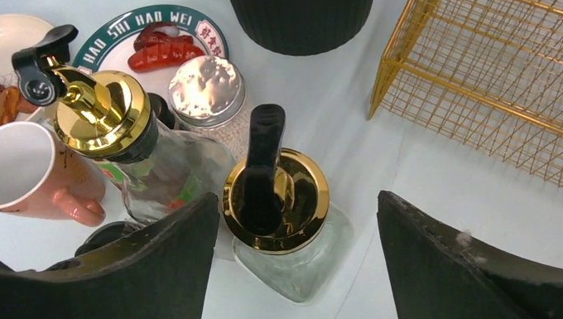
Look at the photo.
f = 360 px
Q: Is the surface at [436, 162] more distant from the camera than 86 cm?
[A] No
[B] Yes
A: A
Q: Farther one, the surface at [397, 231] or the surface at [431, 152]?
[A] the surface at [397, 231]
[B] the surface at [431, 152]
A: B
Q: please estimate depth for the surface at [373, 151]
[A] 12 cm
[B] 70 cm
[C] 39 cm
[D] 22 cm
A: C
Q: Quick check: how far is the surface at [215, 60] from the surface at [436, 162]?
[A] 26 cm
[B] 111 cm
[C] 53 cm
A: A
Q: Check which of the surface at [330, 85] and the surface at [215, 60] is farther from the camera.
[A] the surface at [215, 60]
[B] the surface at [330, 85]
A: B
Q: Say how far the surface at [208, 292] is from the surface at [330, 85].
[A] 13 cm
[B] 6 cm
[C] 3 cm
[D] 27 cm
A: D
Q: Taking 57 cm as the threshold, is the surface at [208, 292] beyond it from the camera?
[A] Yes
[B] No
A: B
